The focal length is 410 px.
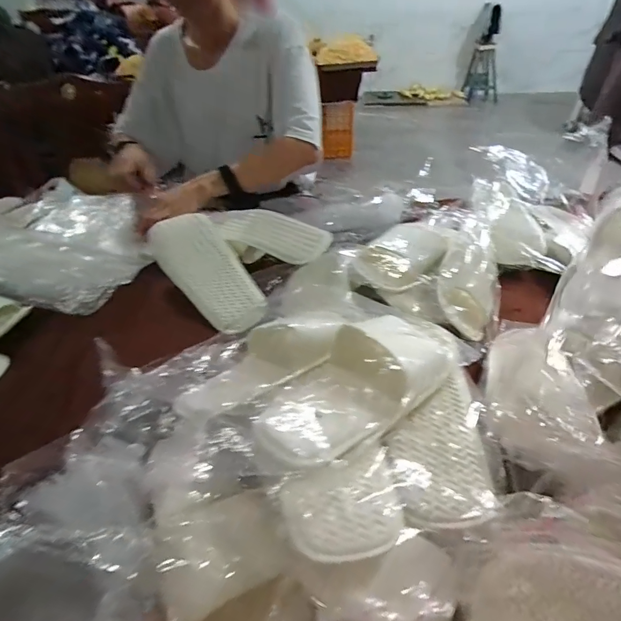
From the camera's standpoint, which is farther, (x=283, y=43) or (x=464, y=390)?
(x=283, y=43)

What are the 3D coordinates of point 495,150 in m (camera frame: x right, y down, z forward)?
(0.372, -0.322, 0.829)

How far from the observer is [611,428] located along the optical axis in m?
0.395

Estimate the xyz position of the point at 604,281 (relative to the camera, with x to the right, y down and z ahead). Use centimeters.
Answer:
(31.3, -3.1, 43.9)

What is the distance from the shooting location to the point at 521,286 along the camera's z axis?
2.207 ft

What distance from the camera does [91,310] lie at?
2.116 feet

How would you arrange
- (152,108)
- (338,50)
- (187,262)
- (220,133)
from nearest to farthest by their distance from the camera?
(187,262) < (152,108) < (220,133) < (338,50)

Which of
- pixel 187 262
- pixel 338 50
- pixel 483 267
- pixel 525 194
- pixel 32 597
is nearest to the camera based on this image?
pixel 32 597

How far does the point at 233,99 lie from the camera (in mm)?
1076

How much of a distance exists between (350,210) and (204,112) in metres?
0.523

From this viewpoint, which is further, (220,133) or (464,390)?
(220,133)

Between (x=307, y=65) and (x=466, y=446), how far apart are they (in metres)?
0.799

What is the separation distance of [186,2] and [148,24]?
1.583 meters

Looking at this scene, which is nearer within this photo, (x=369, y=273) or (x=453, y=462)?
(x=453, y=462)

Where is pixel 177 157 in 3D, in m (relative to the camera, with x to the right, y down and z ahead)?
(-0.341, -0.393, 1.060)

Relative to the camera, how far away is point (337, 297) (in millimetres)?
572

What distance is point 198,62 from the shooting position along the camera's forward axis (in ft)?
2.901

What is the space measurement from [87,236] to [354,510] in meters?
0.704

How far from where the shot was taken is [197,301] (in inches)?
24.34

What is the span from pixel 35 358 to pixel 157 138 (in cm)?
67.3

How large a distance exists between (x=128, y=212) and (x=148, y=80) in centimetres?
32.5

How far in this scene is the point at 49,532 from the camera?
0.381 m

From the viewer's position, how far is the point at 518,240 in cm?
66.7
